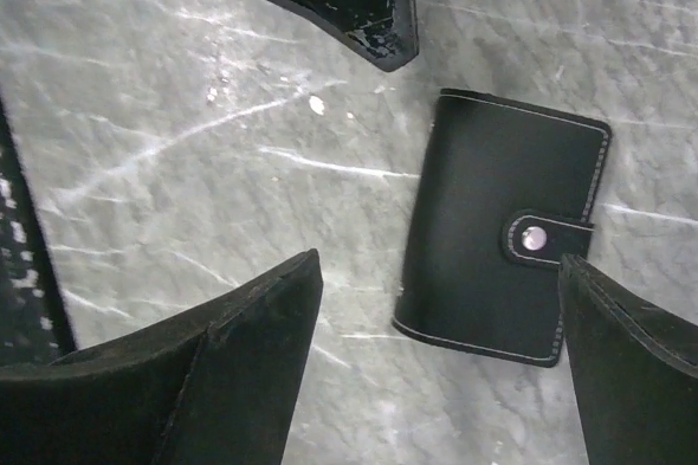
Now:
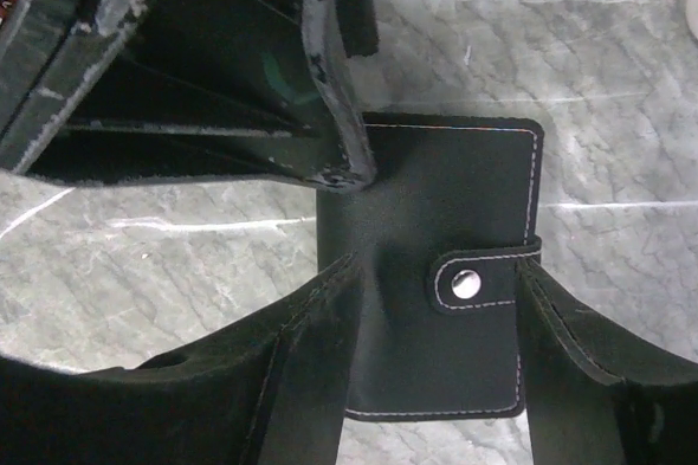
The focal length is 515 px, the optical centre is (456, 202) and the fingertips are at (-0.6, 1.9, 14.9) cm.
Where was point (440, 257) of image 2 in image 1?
[517, 211]
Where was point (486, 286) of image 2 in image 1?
[550, 245]
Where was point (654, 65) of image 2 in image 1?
out of view
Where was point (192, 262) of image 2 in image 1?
[310, 191]
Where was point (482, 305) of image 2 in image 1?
[543, 261]
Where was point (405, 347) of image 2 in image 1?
[470, 283]
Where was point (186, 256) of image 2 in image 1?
[307, 186]
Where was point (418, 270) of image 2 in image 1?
[497, 218]
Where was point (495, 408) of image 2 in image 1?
[534, 357]
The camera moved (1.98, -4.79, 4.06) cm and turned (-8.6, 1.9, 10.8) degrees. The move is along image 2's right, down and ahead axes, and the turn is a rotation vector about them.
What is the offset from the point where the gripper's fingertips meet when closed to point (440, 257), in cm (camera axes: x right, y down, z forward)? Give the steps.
Match in image 1: (517, 211)
Lens distortion: small
Corrected for the turn = (517, 211) rotated by (8.6, -1.9, -10.8) degrees = (494, 124)
Shift in y = 124 - 257 = -133 px
Pixels from centre = 124 - 202 = -78 px
Depth = (focal length * move down - pixels from centre * move ahead) / shift = (515 * (-4.79) - (-78) * 4.06) / (-133) = (-2466.85 - (-316.68)) / (-133) = -2150.17 / (-133) = 16.2 cm
Right of the camera = (x - centre x) * depth / focal length = (440 - 456) * 16.2 / 515 = -0.5 cm
Down from the camera = (y - centre y) * depth / focal length = (257 - 202) * 16.2 / 515 = 1.7 cm
From the fingertips = (right, down, depth) - fingertips = (-0.5, 1.7, 16.2) - (-0.6, 1.9, 14.9) = (0.1, -0.2, 1.3) cm
Would closing now pinch that exact spot? maybe
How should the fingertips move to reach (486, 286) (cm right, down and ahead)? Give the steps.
Match in image 1: (550, 245)
Lens distortion: small
Corrected for the turn = (550, 245) rotated by (8.6, -1.9, -10.8) degrees = (532, 151)
Shift in y = 151 - 286 = -135 px
Pixels from centre = 151 - 202 = -51 px
Depth = (focal length * move down - pixels from centre * move ahead) / shift = (515 * (-4.79) - (-51) * 4.06) / (-135) = (-2466.85 - (-207.06)) / (-135) = -2259.79 / (-135) = 16.7 cm
Right of the camera = (x - centre x) * depth / focal length = (486 - 456) * 16.7 / 515 = 1.0 cm
Down from the camera = (y - centre y) * depth / focal length = (286 - 202) * 16.7 / 515 = 2.7 cm
From the fingertips = (right, down, depth) - fingertips = (1.0, 2.7, 16.7) - (-0.6, 1.9, 14.9) = (1.6, 0.8, 1.8) cm
Would closing now pinch that exact spot? no
